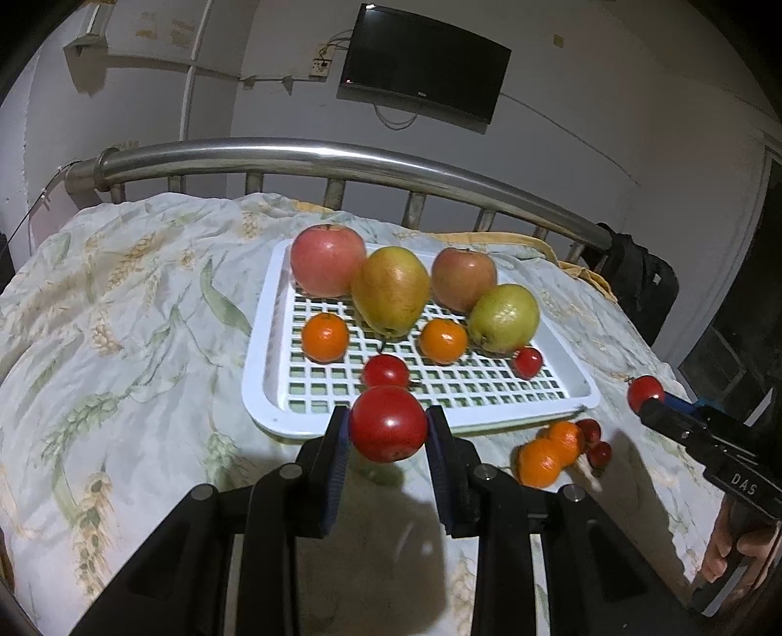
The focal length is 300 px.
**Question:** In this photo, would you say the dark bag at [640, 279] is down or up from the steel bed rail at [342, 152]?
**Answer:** down

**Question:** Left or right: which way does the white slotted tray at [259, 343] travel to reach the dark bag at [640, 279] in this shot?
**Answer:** right

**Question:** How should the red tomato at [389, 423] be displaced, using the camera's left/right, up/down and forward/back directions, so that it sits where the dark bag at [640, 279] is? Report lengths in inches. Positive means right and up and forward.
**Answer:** [+28.2, +7.6, +19.9]

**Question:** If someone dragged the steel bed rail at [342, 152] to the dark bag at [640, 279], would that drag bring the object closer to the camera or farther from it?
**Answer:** farther

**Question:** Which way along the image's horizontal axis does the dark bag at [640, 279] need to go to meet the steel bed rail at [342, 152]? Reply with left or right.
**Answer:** left

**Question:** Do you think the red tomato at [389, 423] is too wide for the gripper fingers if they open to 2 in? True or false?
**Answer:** false

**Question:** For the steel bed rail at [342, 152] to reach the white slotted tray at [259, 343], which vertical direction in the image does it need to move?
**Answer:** down

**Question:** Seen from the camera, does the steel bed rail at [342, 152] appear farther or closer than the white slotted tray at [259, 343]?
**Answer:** farther

